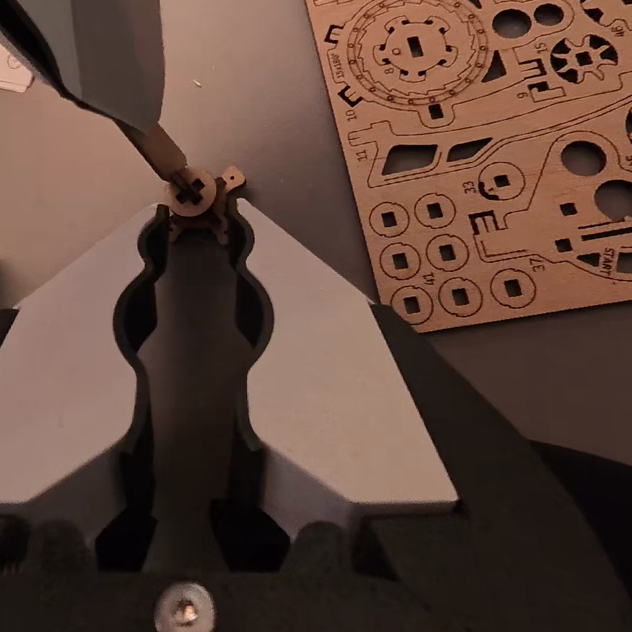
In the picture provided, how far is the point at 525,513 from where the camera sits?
0.073m

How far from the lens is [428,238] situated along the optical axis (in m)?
0.148

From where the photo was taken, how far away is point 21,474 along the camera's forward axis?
0.063 meters

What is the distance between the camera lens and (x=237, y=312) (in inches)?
4.37

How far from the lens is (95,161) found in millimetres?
154

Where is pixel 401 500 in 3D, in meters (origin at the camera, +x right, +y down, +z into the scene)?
(0.009, 0.022, 0.071)

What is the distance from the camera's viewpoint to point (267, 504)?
77 millimetres

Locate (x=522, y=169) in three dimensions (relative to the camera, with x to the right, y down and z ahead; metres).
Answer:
(0.053, -0.041, 0.152)

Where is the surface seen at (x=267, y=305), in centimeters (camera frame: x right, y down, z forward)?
(-1.0, -0.2, 9.6)

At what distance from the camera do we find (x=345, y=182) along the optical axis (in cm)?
15.3

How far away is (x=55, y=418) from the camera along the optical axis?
7.0cm

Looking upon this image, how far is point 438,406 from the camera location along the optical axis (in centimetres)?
8.4
